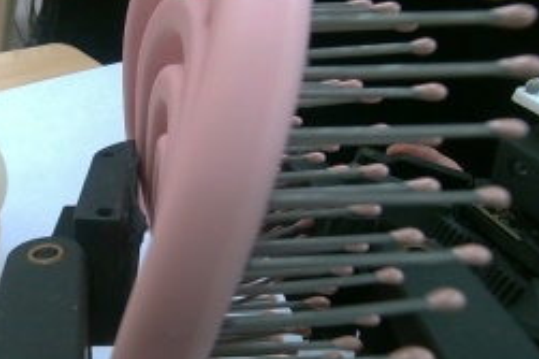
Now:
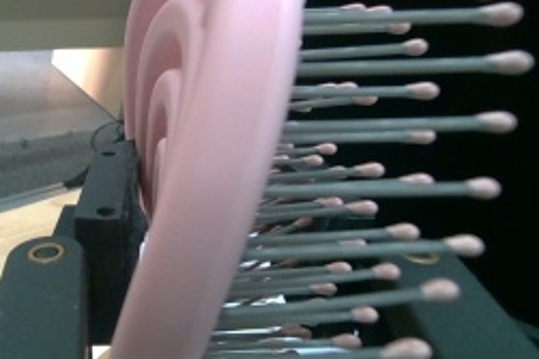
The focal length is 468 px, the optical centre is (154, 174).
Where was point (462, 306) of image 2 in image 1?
on the gripper
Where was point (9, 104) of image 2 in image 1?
out of view
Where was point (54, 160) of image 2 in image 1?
out of view
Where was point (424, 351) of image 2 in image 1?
on the gripper
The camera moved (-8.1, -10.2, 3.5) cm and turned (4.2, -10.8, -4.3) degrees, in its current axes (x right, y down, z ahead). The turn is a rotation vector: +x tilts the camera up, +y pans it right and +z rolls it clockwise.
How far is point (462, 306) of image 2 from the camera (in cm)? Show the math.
In image 1: it moves with the camera, so can't triangulate
Estimated depth: about 6.2 cm
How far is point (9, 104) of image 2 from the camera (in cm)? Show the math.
In image 1: out of view, so can't triangulate
Estimated depth: about 188.9 cm
